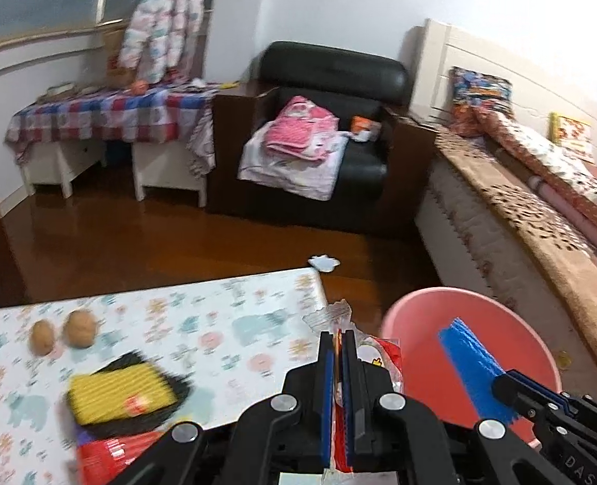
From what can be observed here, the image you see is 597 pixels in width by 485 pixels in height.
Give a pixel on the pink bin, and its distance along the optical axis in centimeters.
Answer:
(408,325), 34.8 centimeters

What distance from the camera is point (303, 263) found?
3.983ft

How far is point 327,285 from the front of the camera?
112.7cm

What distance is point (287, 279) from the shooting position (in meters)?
0.383

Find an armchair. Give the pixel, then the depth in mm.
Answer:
[365,168], 1231 mm

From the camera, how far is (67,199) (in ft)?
4.773

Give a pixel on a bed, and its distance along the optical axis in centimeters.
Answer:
(574, 232), 63.8 centimeters

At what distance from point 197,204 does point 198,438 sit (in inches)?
59.85

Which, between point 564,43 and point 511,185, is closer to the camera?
point 511,185

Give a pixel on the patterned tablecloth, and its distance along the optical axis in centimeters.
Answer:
(217, 325), 32.3 centimeters

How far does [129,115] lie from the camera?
1.178 meters

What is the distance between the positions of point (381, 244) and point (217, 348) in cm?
116.3

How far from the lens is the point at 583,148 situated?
137.3 cm

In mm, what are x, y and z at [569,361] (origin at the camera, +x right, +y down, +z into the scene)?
(505, 221, 404)

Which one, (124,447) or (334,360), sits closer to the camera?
(334,360)

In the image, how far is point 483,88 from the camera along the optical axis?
1.383m

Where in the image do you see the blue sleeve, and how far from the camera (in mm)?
[470, 361], 188 mm

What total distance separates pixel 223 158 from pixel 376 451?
4.297 feet

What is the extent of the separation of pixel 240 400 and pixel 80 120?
155.8 cm

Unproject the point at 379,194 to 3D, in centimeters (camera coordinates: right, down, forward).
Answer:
(32.8, -19.7, 126.8)

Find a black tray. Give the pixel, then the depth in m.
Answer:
[119, 427], 0.171 m

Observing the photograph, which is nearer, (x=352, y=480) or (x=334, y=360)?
(x=334, y=360)

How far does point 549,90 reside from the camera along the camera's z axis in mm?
1388
